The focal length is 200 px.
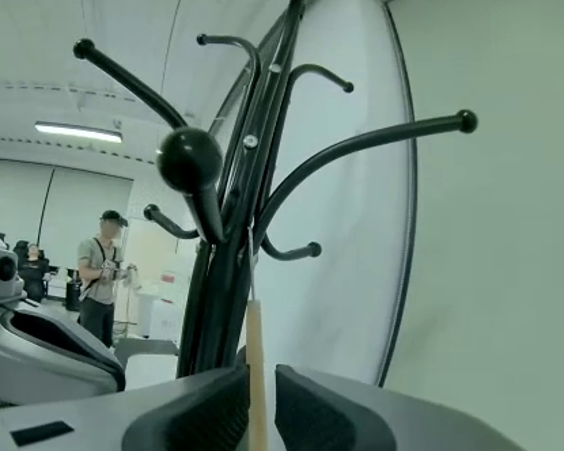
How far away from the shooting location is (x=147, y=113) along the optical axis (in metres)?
2.141

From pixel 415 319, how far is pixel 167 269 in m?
1.858

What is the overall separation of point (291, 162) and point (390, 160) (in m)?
0.370

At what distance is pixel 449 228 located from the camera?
0.402m

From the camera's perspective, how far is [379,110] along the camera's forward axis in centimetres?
48.0

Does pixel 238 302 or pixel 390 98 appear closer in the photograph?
pixel 238 302

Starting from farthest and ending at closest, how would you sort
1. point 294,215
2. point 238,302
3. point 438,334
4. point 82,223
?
point 82,223, point 294,215, point 438,334, point 238,302

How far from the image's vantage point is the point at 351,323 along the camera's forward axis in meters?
0.414

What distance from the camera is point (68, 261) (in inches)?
115.16

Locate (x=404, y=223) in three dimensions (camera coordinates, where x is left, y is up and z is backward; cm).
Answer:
(-28.7, 1.2, -45.7)

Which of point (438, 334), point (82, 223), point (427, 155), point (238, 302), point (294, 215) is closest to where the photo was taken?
point (238, 302)

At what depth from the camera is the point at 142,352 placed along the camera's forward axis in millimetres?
847

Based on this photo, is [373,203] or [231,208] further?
[373,203]

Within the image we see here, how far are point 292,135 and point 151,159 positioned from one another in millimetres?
4135

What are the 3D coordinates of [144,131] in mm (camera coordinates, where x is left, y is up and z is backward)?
(2029, 1526, -2688)

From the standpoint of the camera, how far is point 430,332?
36.4 cm

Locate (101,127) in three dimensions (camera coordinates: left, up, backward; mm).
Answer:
(2736, 1687, -2455)

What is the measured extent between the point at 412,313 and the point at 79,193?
540.9 cm

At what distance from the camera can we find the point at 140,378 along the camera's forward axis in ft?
2.084

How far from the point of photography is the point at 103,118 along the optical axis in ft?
7.431

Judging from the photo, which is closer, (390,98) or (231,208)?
(231,208)

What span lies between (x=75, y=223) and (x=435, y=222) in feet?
17.473

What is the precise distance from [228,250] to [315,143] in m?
0.578
